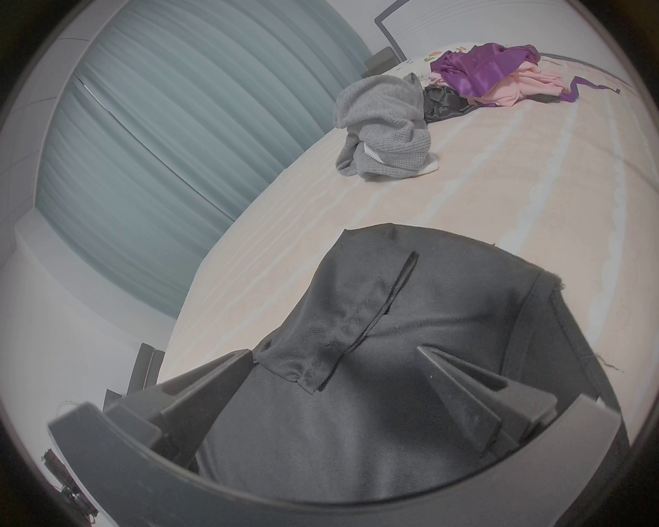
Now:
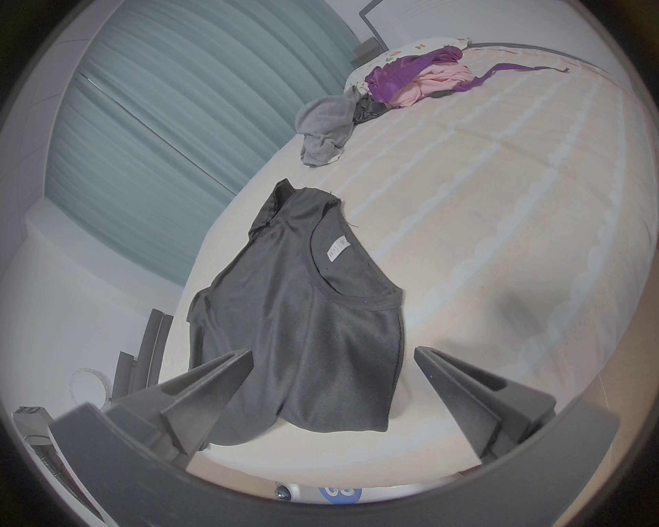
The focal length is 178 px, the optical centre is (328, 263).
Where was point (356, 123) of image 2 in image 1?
[428, 121]
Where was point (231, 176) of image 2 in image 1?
[229, 199]
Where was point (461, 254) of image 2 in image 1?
out of view
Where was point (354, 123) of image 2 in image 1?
[426, 120]
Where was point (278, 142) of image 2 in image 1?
[283, 162]
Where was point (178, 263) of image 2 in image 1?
[170, 294]
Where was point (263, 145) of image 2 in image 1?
[266, 166]
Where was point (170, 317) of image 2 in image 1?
[161, 353]
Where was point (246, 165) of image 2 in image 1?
[247, 189]
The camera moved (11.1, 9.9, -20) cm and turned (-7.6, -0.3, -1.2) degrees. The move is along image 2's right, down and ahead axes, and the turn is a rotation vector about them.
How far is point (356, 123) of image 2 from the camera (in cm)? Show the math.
Same point in image 1: (428, 121)
Lens distortion: too large to triangulate
Depth: about 40.9 cm
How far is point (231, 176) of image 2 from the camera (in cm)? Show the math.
Same point in image 1: (229, 199)
Lens distortion: too large to triangulate
Depth: about 136.1 cm
